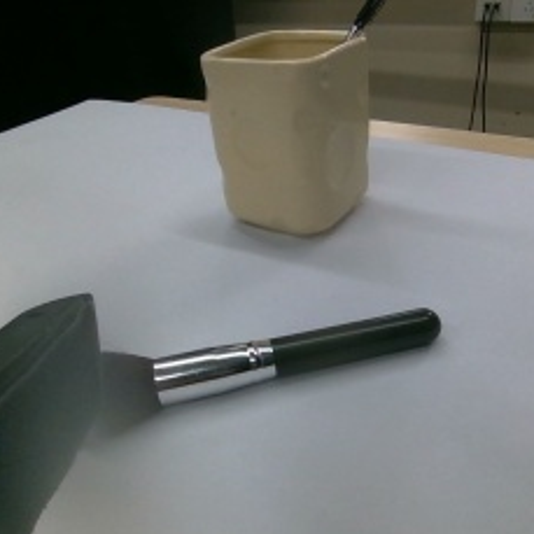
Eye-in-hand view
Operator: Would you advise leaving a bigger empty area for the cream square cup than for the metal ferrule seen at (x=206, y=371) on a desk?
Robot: Yes
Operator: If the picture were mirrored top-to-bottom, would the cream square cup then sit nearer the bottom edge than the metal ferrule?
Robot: Yes
